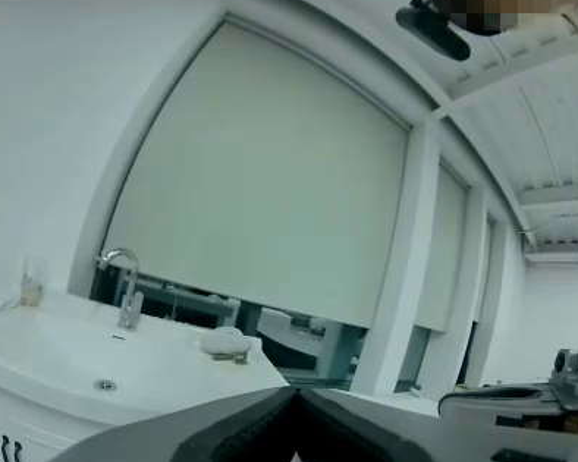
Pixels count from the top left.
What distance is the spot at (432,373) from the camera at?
63.2 in
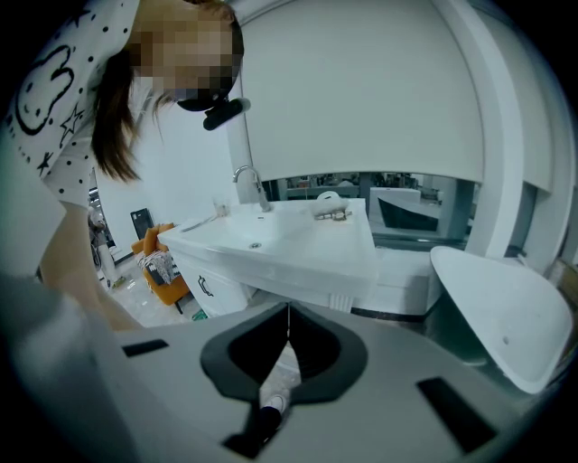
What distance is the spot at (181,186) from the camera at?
46.1 in
